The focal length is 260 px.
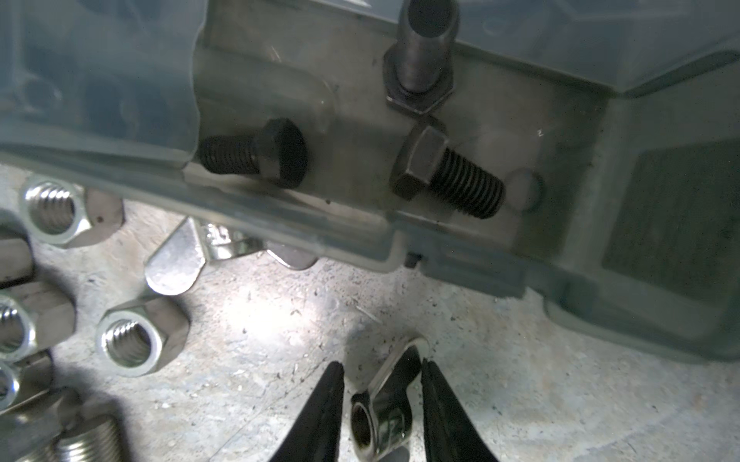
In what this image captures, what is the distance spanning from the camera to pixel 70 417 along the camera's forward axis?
0.099m

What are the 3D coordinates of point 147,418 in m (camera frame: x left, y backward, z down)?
(0.095, -0.107, 0.073)

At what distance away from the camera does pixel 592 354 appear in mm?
99

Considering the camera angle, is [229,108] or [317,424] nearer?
[317,424]

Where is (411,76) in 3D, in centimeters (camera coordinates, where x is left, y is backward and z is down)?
(-0.9, -7.1, -3.8)

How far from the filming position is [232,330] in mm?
102

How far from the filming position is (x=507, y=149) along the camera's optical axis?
9.1cm

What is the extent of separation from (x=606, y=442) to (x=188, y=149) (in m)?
0.187

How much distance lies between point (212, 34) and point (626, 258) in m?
0.147

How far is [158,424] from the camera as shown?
10.7 centimetres

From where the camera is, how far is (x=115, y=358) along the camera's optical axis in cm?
9.2

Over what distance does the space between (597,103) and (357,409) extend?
129mm

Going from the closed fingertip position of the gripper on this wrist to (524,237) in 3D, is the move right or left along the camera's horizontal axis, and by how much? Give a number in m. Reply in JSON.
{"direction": "right", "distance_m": 0.053}

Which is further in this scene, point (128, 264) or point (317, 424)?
point (128, 264)

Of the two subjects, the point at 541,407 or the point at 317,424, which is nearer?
the point at 317,424

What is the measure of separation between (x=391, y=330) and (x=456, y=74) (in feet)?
0.294

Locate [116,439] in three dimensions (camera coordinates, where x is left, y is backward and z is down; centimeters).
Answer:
(10.6, -10.4, 8.0)

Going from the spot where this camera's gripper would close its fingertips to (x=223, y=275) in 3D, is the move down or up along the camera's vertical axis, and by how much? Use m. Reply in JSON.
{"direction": "up", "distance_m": 0.033}

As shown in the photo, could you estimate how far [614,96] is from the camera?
3.44 inches

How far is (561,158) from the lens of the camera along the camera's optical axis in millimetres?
91

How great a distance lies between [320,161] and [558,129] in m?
0.083

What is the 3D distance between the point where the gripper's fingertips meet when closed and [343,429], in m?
0.030

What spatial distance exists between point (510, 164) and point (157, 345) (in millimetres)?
136

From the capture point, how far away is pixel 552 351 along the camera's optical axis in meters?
0.100

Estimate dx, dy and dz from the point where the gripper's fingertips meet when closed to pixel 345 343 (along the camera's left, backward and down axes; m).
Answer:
(0.012, -0.007, -0.008)
